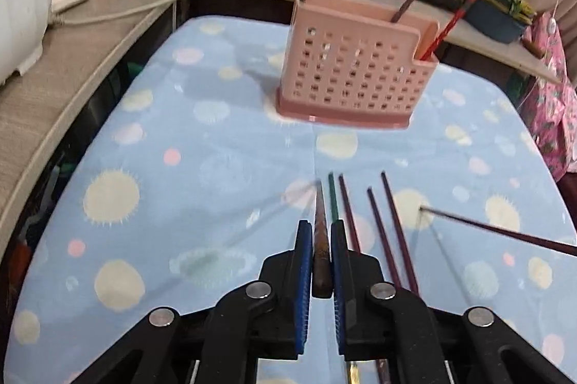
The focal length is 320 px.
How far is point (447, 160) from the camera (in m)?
0.405
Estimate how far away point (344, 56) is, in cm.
33.7
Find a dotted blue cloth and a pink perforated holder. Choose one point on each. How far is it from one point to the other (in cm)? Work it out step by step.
Dotted blue cloth: pixel (192, 185), depth ≈ 29.2 cm
Pink perforated holder: pixel (352, 69), depth ≈ 35.0 cm
Offset in the image plane ≈ 20.5 cm
Depth offset = 35.0 − 29.2 = 5.8 cm
Total distance = √(offset in the image plane² + depth offset²) = √(20.5² + 5.8²) = 21.3 cm
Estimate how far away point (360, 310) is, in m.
0.070
